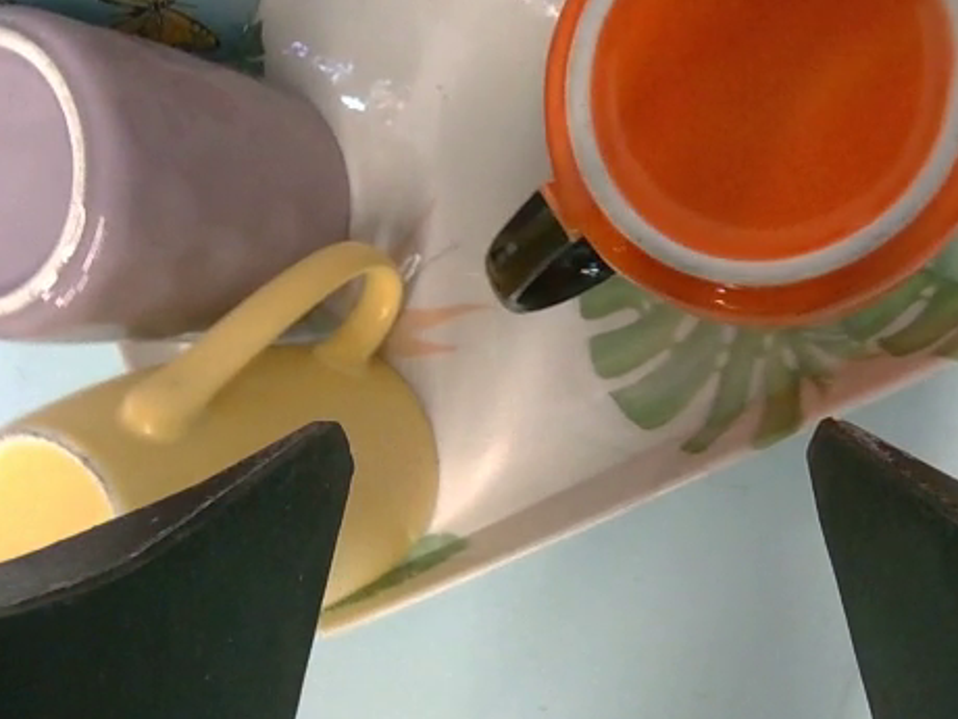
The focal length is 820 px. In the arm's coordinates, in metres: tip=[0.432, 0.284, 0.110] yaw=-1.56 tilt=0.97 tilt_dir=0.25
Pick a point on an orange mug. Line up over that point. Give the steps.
Orange mug: pixel (779, 61)
Going straight down, the gripper lands at: (682, 418)
Offset right in the image: about 0.038 m
Offset up in the image: about 0.066 m
Image right, in the arm's axes = (cos(yaw), sin(yaw)) = (cos(-1.56), sin(-1.56)) = (0.011, -1.000)
Image up, in the arm's axes = (-sin(yaw), cos(yaw)) = (1.000, 0.011)
Move = offset right * image right + offset up * image up = 0.038 * (0.011, -1.000) + 0.066 * (1.000, 0.011) = (0.066, -0.037) m
Target = tip + move = (0.432, 0.284) + (0.066, -0.037) = (0.498, 0.247) m
Distance to move = sqrt(0.066^2 + (-0.037)^2) = 0.076 m
Lined up before the move (within 0.02 m)? 0.076 >= 0.02, so no
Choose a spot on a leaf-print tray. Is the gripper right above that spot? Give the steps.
Leaf-print tray: pixel (577, 409)
Going straight down, the gripper lands at: (682, 418)
Offset right in the image: about -0.031 m
Offset up in the image: about 0.003 m
Image right, in the arm's axes = (cos(yaw), sin(yaw)) = (cos(-1.56), sin(-1.56)) = (0.011, -1.000)
Image up, in the arm's axes = (-sin(yaw), cos(yaw)) = (1.000, 0.011)
Move = offset right * image right + offset up * image up = -0.031 * (0.011, -1.000) + 0.003 * (1.000, 0.011) = (0.003, 0.031) m
Target = tip + move = (0.432, 0.284) + (0.003, 0.031) = (0.435, 0.315) m
Distance to move = sqrt(0.003^2 + 0.031^2) = 0.031 m
Lined up (within 0.02 m)? 0.031 >= 0.02, so no
